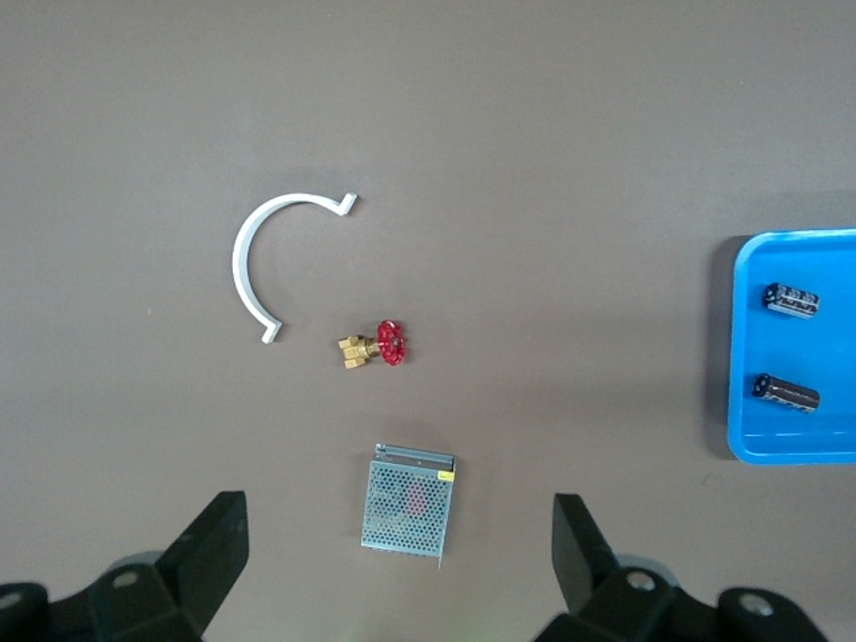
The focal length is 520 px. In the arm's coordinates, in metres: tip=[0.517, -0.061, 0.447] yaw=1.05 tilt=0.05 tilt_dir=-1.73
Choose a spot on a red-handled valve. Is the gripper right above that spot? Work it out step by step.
Red-handled valve: at (391, 344)
Spot straight below the gripper: (440, 339)
Gap right in the image ≈ -0.054 m
Gap up in the image ≈ 0.000 m
Image right, in the arm's axes = (cos(yaw), sin(yaw)) = (cos(1.05), sin(1.05)) = (0.498, 0.867)
Image up, in the arm's axes = (-sin(yaw), cos(yaw)) = (-0.867, 0.498)
Move = gap right × image right + gap up × image up = -0.054 × (0.498, 0.867) + 0.000 × (-0.867, 0.498) = (-0.027, -0.047) m
Goal = tip + move = (0.517, -0.061) + (-0.027, -0.047) = (0.490, -0.108) m
Distance to move = √((-0.027)² + (-0.047)²) = 0.054 m
Lined up (within 0.02 m)? 0.054 ≥ 0.02, so no
